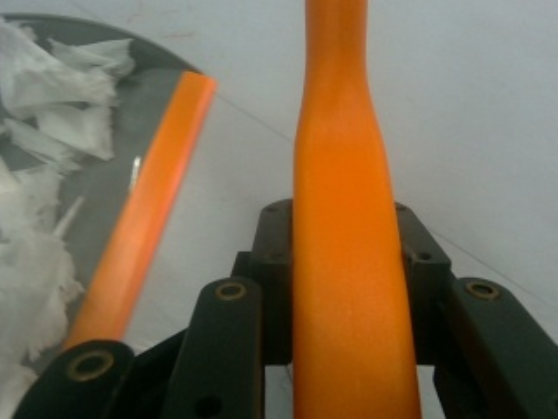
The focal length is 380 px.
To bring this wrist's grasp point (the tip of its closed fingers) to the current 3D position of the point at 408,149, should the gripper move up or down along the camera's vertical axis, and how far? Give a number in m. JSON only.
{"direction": "up", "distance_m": 0.034}

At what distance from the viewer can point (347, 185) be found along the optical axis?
0.085 m

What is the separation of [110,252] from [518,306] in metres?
0.145

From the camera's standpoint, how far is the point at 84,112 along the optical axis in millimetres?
190

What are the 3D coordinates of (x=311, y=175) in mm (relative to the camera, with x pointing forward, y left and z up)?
(88, -8, 8)

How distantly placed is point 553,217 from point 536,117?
0.169 feet

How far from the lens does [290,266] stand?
0.079m

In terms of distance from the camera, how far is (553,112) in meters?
0.168

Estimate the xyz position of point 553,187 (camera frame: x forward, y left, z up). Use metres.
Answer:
(0.152, -0.115, 0.009)

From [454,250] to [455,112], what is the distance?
0.070 m

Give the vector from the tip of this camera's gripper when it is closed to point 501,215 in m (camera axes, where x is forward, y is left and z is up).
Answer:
(0.038, -0.076, 0.004)

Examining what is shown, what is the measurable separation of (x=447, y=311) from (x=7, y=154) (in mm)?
202

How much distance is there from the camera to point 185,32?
0.222m

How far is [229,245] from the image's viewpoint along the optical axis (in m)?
0.158

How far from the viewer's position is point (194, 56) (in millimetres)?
212

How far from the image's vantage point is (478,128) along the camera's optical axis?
0.556 ft

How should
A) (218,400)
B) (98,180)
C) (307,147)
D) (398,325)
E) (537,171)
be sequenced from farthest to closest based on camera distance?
(98,180)
(537,171)
(307,147)
(398,325)
(218,400)

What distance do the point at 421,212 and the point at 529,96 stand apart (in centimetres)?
8.4

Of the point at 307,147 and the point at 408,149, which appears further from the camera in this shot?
the point at 408,149

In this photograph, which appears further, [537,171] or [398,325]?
[537,171]

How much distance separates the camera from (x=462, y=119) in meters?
0.172

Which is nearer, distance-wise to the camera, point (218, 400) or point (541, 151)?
point (218, 400)

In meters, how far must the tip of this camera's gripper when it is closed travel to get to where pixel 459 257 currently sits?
0.065

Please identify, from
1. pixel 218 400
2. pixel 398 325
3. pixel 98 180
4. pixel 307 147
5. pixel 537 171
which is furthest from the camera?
pixel 98 180

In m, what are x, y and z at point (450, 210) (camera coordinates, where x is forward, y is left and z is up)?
(0.153, -0.071, 0.000)

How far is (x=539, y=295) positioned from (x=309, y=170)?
108 millimetres

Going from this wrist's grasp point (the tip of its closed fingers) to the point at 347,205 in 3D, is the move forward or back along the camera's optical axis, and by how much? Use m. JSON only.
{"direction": "back", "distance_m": 0.029}
